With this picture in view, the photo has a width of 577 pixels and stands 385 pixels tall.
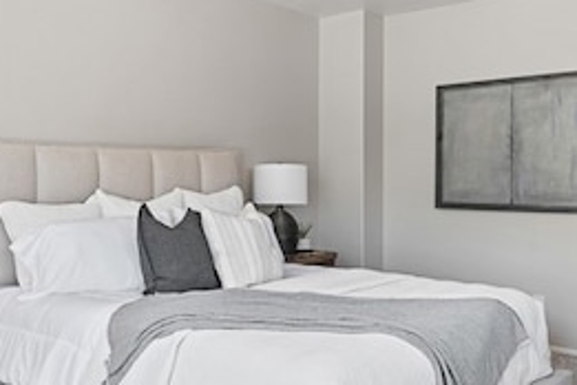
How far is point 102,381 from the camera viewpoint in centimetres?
252

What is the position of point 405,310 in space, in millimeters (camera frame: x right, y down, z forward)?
(438, 458, 2759)

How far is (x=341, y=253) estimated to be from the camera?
5711 mm

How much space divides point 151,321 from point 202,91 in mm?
2568

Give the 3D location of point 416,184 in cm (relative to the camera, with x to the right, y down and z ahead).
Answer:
(100, -5, 581)

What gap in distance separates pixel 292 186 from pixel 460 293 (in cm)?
186

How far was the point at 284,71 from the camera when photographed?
5.48 m

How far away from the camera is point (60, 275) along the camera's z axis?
3173 millimetres

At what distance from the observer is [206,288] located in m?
3.30

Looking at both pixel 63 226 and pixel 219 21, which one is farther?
pixel 219 21

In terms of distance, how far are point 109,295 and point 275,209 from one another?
209 cm

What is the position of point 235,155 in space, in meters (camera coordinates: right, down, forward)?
(-0.38, -0.24, 4.80)

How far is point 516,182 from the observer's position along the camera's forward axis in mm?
5344

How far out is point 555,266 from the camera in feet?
17.1

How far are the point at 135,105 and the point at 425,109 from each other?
246 cm

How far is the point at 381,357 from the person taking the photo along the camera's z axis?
7.30 ft

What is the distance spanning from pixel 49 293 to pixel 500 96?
364cm

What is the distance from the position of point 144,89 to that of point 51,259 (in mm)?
1544

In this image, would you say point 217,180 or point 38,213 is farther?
point 217,180

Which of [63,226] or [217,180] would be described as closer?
[63,226]

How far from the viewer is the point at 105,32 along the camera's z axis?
163 inches
